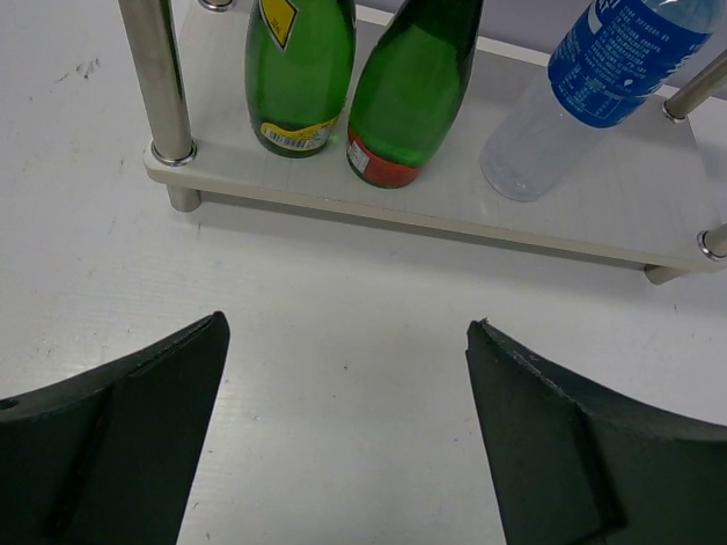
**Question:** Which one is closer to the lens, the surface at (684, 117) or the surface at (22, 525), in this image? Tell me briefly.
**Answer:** The surface at (22, 525), it seems.

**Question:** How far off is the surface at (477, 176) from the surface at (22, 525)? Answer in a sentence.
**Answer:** It's about 35.8 cm.

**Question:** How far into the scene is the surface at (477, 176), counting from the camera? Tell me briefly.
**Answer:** Depth: 37.2 cm.

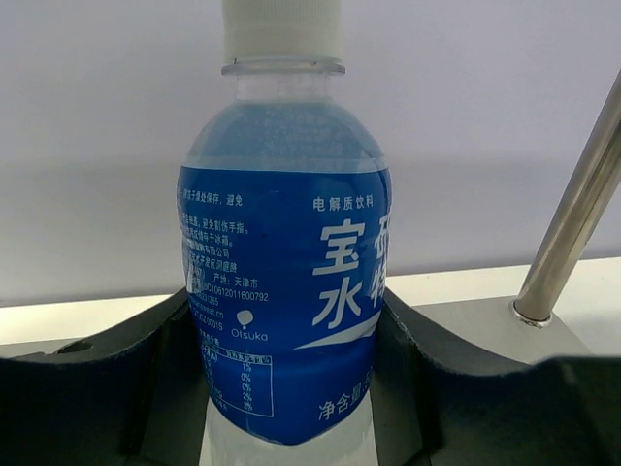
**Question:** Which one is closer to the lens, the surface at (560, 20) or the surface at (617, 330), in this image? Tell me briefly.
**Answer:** The surface at (560, 20), it seems.

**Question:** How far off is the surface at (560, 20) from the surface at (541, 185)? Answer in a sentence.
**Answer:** It's about 16.2 cm.

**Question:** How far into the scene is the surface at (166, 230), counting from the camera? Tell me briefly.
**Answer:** Depth: 35.6 cm.

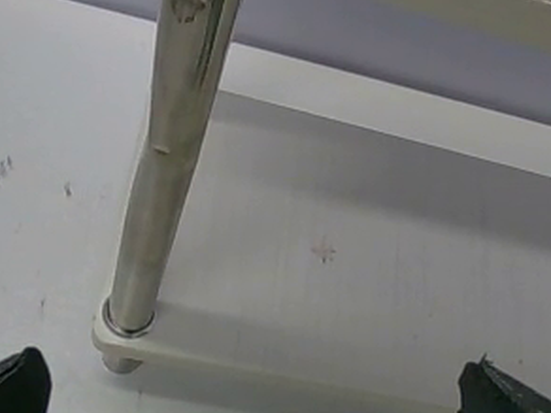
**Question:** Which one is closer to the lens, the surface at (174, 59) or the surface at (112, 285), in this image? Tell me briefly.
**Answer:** The surface at (174, 59), it seems.

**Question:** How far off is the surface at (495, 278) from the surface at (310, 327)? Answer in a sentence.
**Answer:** It's about 14.1 cm.

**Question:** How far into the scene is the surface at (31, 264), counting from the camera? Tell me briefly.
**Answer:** Depth: 48.7 cm.

